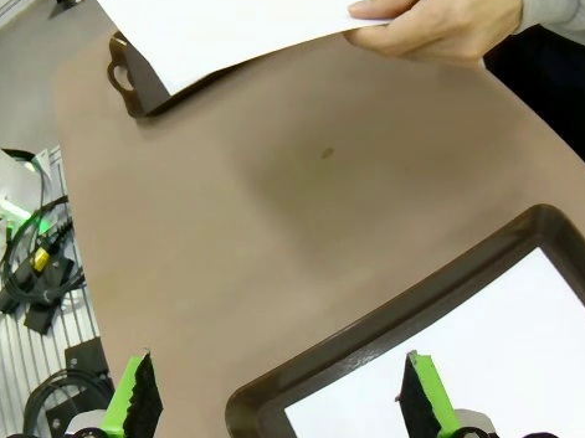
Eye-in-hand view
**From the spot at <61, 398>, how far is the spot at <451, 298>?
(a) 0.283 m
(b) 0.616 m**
(b) 0.616 m

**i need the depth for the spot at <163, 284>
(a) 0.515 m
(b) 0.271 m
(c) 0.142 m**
(a) 0.515 m

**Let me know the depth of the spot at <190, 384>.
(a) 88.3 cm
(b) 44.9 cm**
(b) 44.9 cm

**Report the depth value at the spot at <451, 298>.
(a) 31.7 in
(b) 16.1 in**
(b) 16.1 in

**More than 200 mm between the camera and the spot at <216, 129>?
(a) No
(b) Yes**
(b) Yes

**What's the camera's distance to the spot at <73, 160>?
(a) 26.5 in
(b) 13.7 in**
(a) 26.5 in

